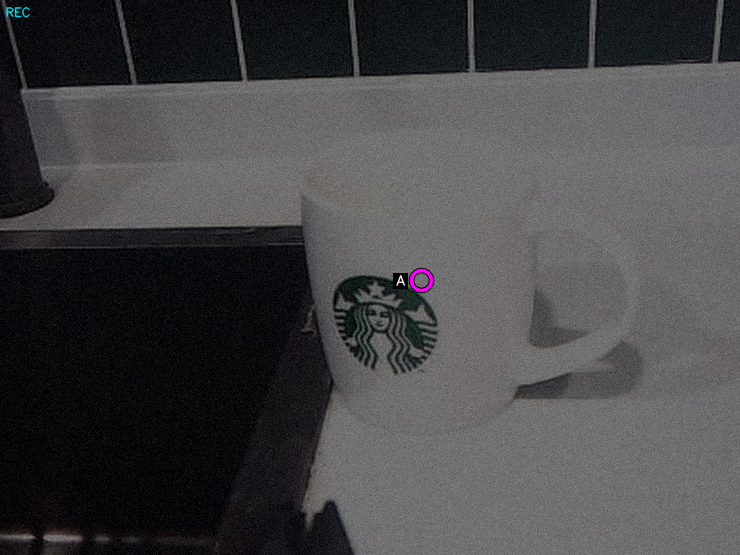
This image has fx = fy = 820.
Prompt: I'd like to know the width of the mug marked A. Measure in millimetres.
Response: 110 mm

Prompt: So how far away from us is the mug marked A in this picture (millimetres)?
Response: 271 mm

